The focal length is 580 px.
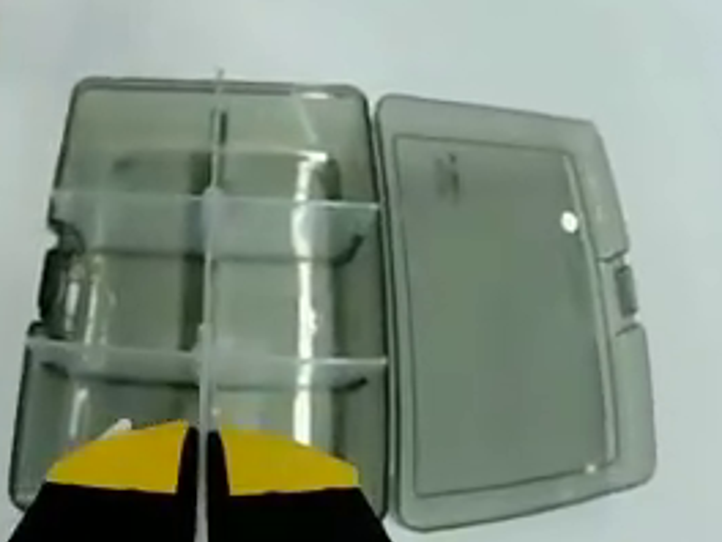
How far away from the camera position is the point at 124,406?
0.202 m

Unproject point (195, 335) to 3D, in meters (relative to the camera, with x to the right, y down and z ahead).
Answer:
(-0.063, 0.026, 0.217)

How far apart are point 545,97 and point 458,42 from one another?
0.188 ft

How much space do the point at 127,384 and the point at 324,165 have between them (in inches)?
4.87

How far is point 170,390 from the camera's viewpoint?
20.8 centimetres

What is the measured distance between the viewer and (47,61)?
0.243 meters

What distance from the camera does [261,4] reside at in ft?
0.925

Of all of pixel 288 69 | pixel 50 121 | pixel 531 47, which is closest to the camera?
pixel 50 121

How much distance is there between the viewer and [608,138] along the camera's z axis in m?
0.300

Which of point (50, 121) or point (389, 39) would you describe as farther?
point (389, 39)

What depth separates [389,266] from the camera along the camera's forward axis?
0.201m

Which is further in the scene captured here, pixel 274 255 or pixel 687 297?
pixel 687 297

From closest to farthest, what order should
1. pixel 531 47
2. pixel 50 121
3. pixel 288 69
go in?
pixel 50 121
pixel 288 69
pixel 531 47

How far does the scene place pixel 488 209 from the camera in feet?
0.777

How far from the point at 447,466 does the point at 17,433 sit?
142 mm

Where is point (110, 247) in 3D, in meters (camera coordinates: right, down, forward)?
(-0.101, -0.008, 0.219)

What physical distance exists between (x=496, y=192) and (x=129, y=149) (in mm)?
160

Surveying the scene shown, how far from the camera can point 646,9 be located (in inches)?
13.97

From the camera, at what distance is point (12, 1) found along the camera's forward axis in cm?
25.1

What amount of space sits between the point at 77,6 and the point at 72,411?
212 mm

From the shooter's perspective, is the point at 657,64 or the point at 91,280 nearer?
the point at 91,280

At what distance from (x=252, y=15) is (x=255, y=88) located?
9.5 cm

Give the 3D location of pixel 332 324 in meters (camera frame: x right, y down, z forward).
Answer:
(-0.011, 0.021, 0.231)
